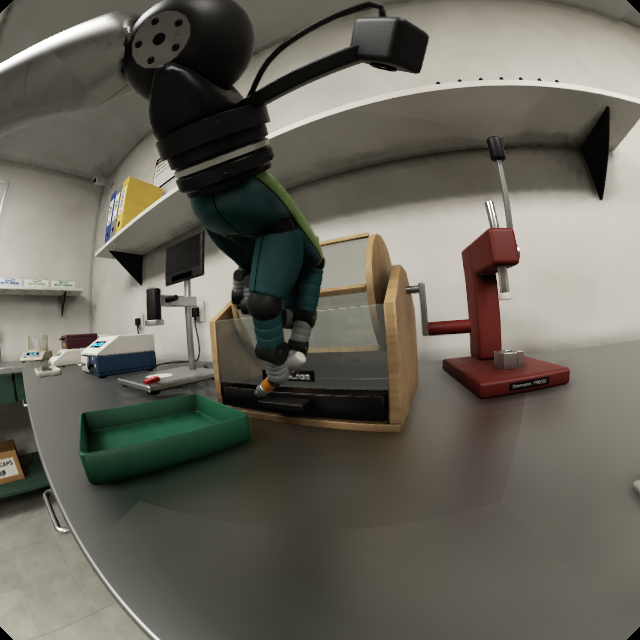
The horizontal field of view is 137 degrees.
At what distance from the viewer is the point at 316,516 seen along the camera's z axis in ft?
0.426

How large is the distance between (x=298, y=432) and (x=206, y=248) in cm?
95.0

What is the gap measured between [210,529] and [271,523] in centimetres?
3.7

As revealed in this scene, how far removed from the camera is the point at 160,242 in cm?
113.1

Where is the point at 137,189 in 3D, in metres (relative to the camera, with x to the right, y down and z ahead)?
(-0.923, -0.660, 1.018)

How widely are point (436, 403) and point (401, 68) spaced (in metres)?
0.343

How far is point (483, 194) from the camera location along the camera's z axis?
0.569 m

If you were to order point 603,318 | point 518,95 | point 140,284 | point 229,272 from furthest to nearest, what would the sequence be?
point 140,284 → point 229,272 → point 603,318 → point 518,95

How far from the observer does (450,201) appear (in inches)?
24.09

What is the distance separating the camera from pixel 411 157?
25.54 inches

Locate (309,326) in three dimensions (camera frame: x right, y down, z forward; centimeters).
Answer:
(-0.8, 0.5, 21.1)

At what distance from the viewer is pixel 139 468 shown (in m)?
0.158

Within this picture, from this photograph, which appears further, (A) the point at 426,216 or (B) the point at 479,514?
(A) the point at 426,216

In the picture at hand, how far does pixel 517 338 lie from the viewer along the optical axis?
21.58 inches

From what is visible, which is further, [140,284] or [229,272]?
[140,284]

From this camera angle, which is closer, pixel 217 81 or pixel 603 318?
pixel 217 81

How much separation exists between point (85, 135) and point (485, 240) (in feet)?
8.071

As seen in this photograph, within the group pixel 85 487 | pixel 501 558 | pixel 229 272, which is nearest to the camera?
pixel 501 558

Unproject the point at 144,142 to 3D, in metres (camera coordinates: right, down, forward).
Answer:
(-1.320, -1.335, 1.388)

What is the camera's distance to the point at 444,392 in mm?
355

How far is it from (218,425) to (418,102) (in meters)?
0.679

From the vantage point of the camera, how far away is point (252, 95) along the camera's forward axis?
9.3 centimetres

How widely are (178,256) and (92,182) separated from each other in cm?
232.2
